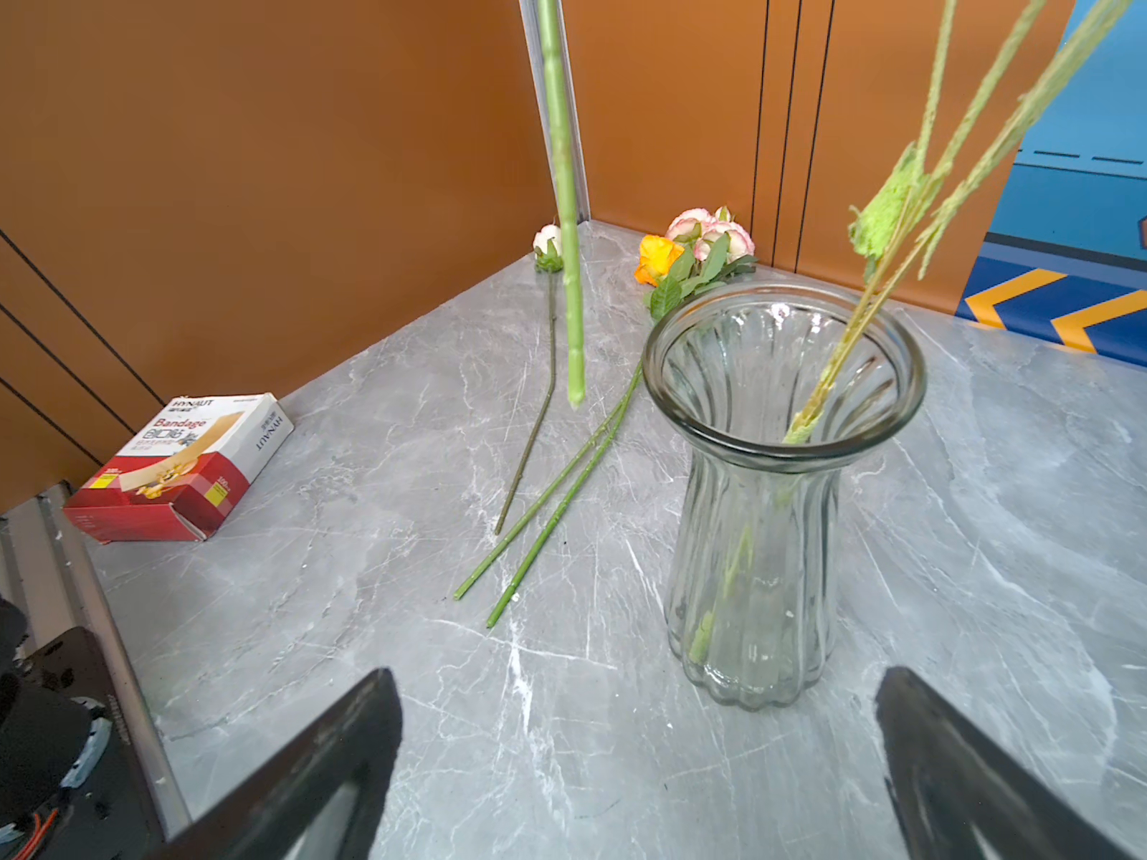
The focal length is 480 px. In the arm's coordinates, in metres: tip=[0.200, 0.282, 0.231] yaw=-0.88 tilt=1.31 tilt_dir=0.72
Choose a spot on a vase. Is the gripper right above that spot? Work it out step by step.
Vase: at (738, 350)
Going straight down, the gripper lands: below the image
Gap right in the image ≈ 0.044 m
Gap up in the image ≈ 0.138 m
Image right, in the arm's axes = (cos(yaw), sin(yaw)) = (cos(-0.88), sin(-0.88)) = (0.637, -0.771)
Image up, in the arm's axes = (-sin(yaw), cos(yaw)) = (0.771, 0.637)
Move = gap right × image right + gap up × image up = 0.044 × (0.637, -0.771) + 0.138 × (0.771, 0.637) = (0.134, 0.054) m
Target = tip + move = (0.200, 0.282) + (0.134, 0.054) = (0.334, 0.336) m
Length of the move = √(0.134² + 0.054²) = 0.144 m
Lined up (within 0.02 m)? 0.144 ≥ 0.02, so no
